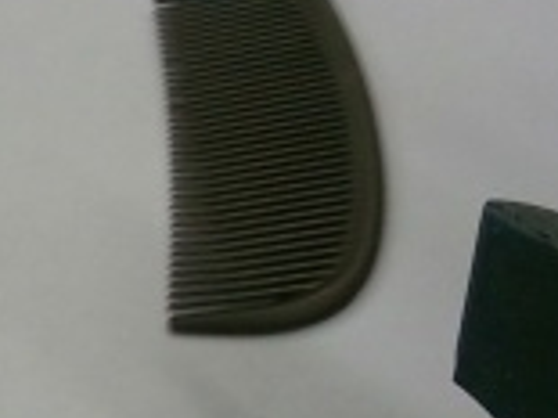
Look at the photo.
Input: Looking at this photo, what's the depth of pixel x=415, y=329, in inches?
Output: The depth is 6.9 inches.
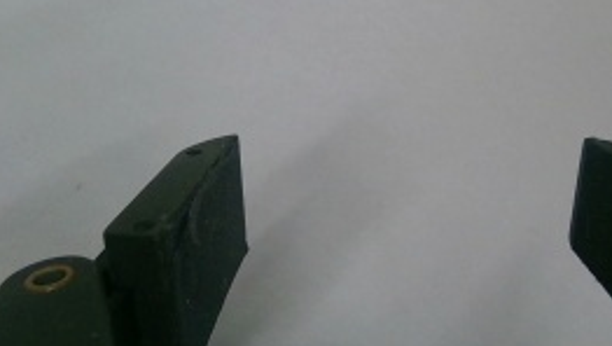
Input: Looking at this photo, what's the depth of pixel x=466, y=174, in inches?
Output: The depth is 6.8 inches.
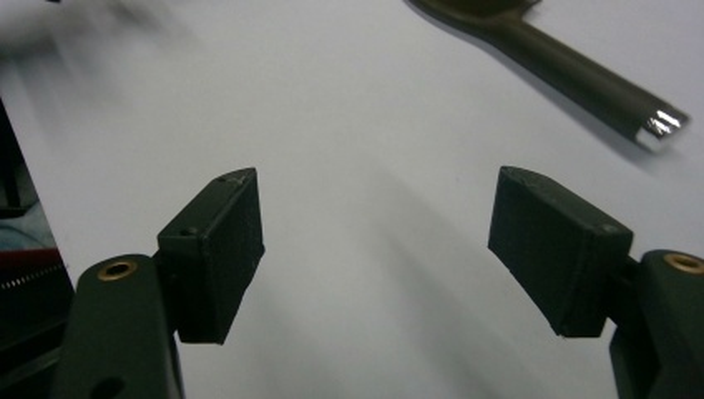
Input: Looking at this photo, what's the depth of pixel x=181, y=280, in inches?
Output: The depth is 2.8 inches.
